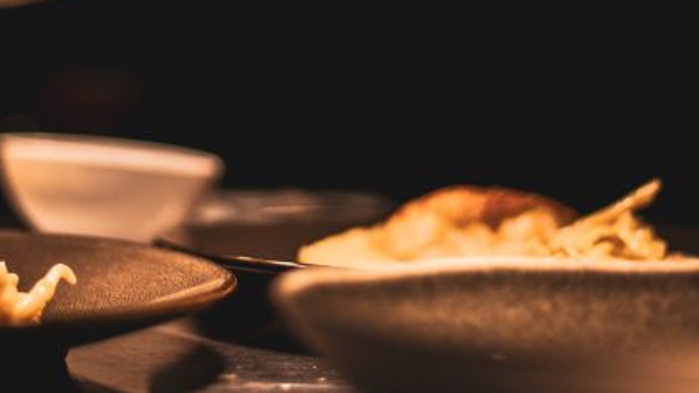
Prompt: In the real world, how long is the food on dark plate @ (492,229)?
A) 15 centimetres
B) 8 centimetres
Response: A

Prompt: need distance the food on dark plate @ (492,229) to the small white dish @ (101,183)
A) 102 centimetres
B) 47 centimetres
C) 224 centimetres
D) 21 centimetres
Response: D

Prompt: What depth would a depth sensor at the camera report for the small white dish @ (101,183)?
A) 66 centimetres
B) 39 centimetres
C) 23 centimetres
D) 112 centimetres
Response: D

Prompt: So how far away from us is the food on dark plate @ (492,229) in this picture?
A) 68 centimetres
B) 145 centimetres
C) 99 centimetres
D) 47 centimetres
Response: C

